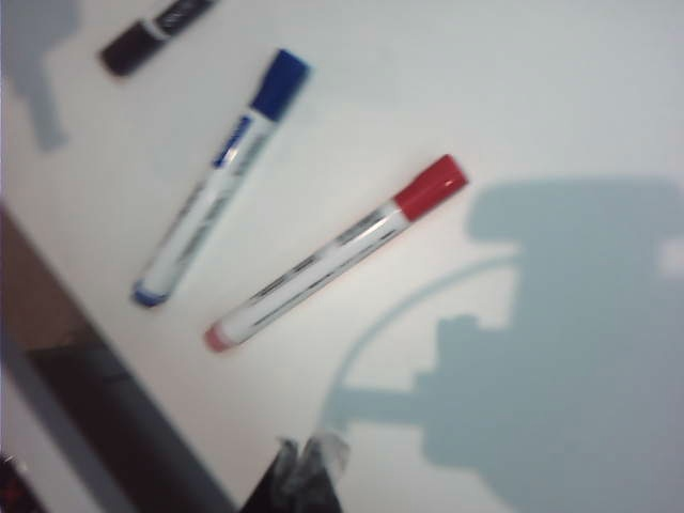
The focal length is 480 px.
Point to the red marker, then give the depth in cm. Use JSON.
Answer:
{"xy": [337, 253], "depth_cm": 23.7}

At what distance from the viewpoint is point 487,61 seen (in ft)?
0.735

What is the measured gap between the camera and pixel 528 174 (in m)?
0.219

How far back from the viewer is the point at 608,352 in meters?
0.210

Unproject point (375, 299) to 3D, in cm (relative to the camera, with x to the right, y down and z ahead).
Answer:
(1.3, 2.2, 23.6)

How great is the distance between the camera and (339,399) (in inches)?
9.45

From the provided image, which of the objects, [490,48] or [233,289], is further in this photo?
[233,289]

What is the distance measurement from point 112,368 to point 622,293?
0.940 feet

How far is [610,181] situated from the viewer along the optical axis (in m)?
0.211

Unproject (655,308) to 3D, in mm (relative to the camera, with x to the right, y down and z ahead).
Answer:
(130, 22, 206)

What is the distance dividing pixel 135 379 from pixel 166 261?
2.96 inches

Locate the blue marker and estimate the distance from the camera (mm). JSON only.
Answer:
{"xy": [220, 175], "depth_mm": 244}

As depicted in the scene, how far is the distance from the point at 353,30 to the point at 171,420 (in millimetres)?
224

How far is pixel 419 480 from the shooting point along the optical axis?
0.230m

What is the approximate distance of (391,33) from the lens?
0.772 feet

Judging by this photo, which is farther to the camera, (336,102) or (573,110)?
(336,102)

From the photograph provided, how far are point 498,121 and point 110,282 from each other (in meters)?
0.221

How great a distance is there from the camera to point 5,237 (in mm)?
303

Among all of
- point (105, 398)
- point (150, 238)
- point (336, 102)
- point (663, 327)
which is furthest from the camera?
point (105, 398)
